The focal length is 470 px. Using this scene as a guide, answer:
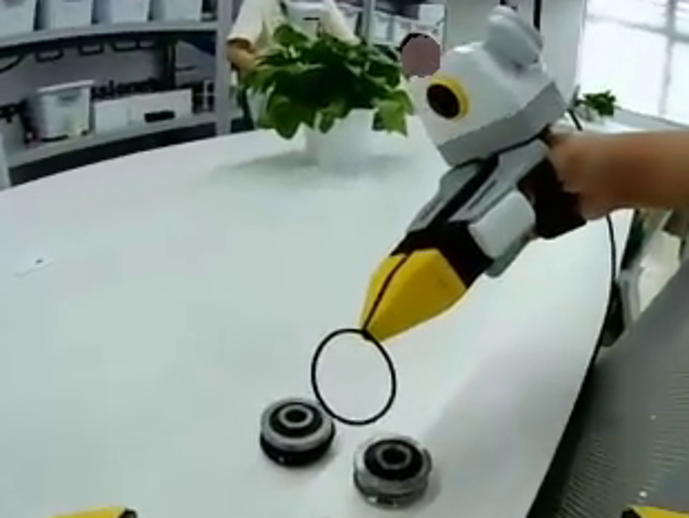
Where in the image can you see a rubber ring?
(354, 381)

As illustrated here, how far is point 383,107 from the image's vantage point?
89.4cm

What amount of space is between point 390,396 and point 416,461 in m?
0.079

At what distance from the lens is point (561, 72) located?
195.51 inches

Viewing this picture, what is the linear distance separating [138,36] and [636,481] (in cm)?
287.9

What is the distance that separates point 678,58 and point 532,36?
5840 millimetres

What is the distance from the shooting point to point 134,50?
8.533 ft

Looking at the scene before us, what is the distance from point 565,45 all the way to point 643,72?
3.285 ft

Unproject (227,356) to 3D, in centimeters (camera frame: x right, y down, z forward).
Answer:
(-9.1, 7.4, 35.1)

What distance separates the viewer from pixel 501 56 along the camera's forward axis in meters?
0.234

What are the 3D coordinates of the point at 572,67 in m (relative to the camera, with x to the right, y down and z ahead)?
(2.655, -2.383, 4.880)

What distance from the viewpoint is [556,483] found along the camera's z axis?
0.264 m

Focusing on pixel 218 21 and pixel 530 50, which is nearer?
pixel 530 50

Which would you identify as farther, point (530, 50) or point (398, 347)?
point (398, 347)

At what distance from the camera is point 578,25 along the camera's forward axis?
468.9 cm

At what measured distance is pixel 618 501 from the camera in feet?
0.648

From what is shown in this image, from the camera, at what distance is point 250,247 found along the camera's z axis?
559 millimetres

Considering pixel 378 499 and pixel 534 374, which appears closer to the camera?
pixel 378 499
